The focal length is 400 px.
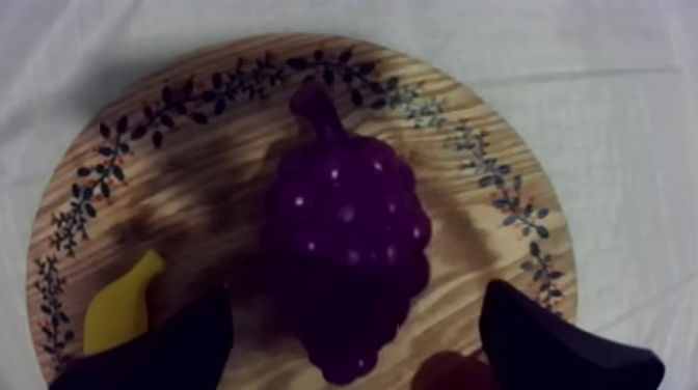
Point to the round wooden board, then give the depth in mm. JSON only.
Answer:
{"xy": [187, 156], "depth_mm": 185}

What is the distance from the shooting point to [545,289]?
0.209 m

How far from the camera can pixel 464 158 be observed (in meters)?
0.197

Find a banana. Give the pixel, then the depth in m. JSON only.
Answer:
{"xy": [119, 305], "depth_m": 0.171}

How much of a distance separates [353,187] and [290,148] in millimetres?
53

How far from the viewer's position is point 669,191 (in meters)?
0.234

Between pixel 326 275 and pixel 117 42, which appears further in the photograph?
pixel 117 42

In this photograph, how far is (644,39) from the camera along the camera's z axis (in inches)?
8.89

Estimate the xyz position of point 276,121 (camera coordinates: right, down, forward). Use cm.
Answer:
(-3.5, -3.7, 18.9)

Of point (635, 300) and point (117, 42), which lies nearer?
point (117, 42)

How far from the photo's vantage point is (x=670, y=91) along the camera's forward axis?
23.1 centimetres

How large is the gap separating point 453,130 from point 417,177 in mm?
30

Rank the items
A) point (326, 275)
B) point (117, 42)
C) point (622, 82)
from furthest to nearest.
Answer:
1. point (622, 82)
2. point (117, 42)
3. point (326, 275)

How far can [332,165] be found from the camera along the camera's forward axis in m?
0.151

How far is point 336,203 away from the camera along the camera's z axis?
0.154 meters

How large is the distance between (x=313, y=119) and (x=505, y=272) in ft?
0.432

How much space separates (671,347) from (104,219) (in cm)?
42.9

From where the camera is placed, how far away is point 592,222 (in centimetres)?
22.4

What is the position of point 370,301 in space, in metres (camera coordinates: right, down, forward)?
(0.009, 0.043, 0.164)
